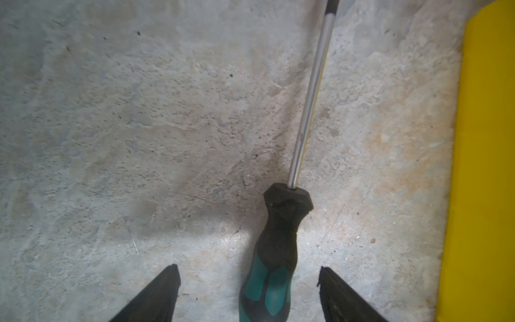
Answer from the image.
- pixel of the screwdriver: (275, 265)
